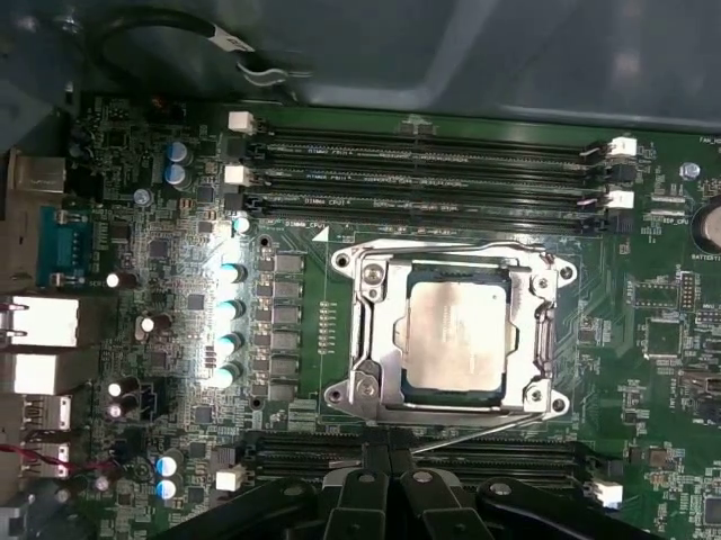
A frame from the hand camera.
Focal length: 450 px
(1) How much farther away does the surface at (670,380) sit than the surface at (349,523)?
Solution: 4.2 inches
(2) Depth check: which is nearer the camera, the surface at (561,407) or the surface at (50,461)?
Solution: The surface at (50,461)
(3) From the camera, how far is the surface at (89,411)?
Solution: 7.1 inches
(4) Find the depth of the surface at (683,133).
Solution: 7.6 inches
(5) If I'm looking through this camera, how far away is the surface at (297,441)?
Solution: 7.2 inches
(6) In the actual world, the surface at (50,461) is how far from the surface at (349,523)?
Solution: 5.5 inches
